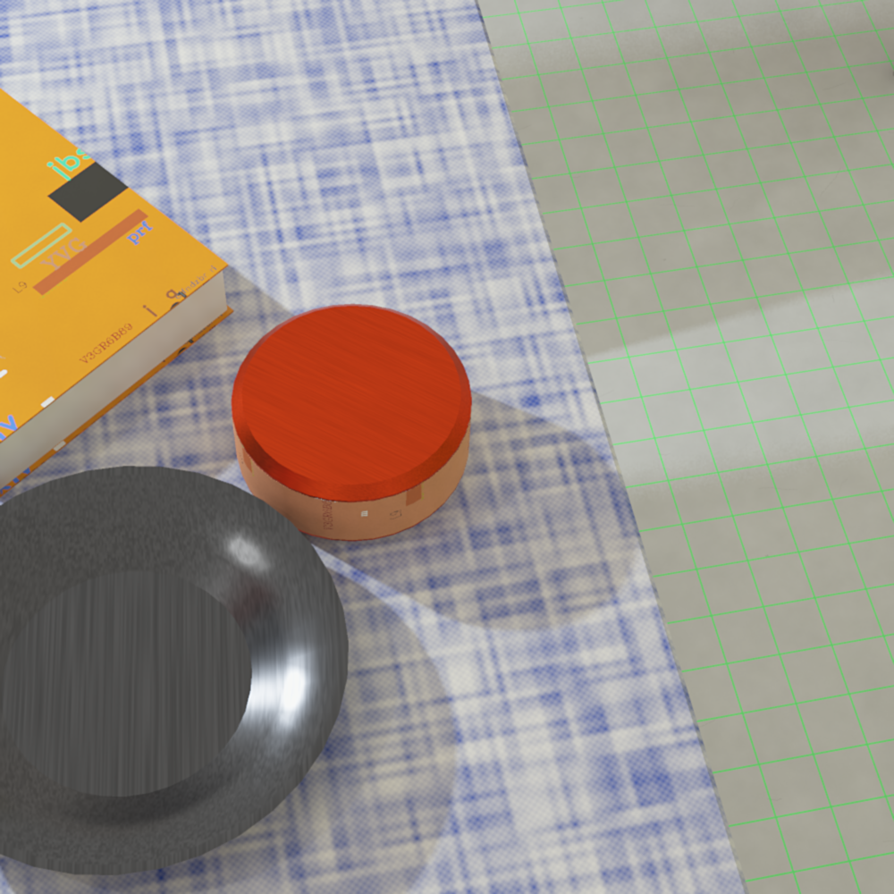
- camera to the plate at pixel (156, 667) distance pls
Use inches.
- 24.4 inches.
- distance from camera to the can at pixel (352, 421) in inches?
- 25.2 inches.
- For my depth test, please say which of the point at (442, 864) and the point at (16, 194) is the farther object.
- The point at (16, 194).
